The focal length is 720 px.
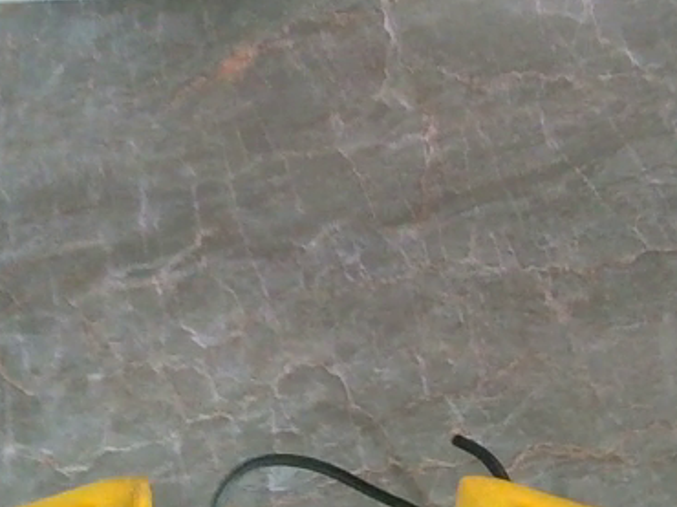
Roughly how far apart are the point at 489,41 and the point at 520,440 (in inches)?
5.41

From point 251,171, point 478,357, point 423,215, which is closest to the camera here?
point 478,357

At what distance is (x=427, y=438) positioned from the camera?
8.42 inches

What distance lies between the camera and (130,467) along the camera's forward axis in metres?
0.231

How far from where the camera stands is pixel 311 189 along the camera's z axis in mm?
251

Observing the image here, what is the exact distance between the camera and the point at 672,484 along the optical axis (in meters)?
0.196

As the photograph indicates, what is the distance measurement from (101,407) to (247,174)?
0.096 meters

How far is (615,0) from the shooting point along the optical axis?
0.250 m

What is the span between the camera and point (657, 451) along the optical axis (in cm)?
19.9

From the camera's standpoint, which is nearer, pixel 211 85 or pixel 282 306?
pixel 282 306

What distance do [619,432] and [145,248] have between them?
167 mm

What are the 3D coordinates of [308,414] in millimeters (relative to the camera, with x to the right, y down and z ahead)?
(-10, 50, 224)

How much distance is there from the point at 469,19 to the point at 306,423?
154 mm

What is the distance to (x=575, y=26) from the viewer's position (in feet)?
0.819

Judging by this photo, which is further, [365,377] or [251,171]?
[251,171]

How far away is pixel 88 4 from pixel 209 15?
2.44 inches

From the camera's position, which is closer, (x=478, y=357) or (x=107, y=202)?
(x=478, y=357)

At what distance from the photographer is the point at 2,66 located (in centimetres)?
30.8

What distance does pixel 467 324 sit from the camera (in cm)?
22.3

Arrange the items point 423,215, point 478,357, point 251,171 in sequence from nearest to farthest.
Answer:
1. point 478,357
2. point 423,215
3. point 251,171

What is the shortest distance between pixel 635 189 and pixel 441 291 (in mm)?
68

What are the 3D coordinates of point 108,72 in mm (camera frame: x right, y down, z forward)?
(-96, -76, 292)

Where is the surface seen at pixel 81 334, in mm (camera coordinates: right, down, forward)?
(-92, 29, 253)
